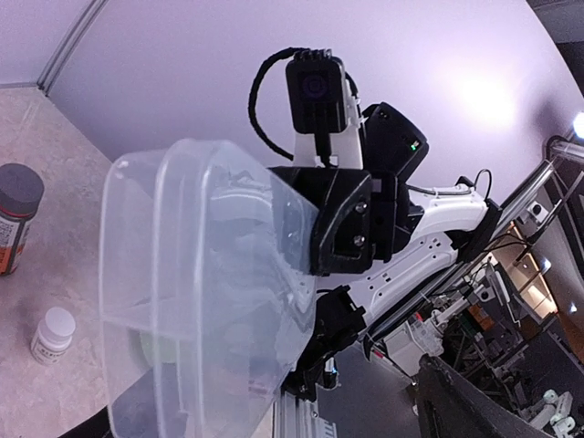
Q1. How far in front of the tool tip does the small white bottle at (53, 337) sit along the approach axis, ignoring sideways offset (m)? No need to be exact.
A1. 0.08 meters

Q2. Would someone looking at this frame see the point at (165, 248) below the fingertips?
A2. No

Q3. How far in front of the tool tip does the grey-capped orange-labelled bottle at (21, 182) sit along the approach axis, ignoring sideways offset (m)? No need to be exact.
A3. 0.14 meters

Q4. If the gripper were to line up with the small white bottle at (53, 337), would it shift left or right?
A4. Left

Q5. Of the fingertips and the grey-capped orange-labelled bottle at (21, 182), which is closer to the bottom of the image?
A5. The fingertips

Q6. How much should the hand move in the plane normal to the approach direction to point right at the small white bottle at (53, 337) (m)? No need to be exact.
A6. 0.20 meters to the left and 0.09 meters down

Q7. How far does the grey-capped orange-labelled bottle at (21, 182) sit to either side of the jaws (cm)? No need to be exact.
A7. 24 centimeters to the left

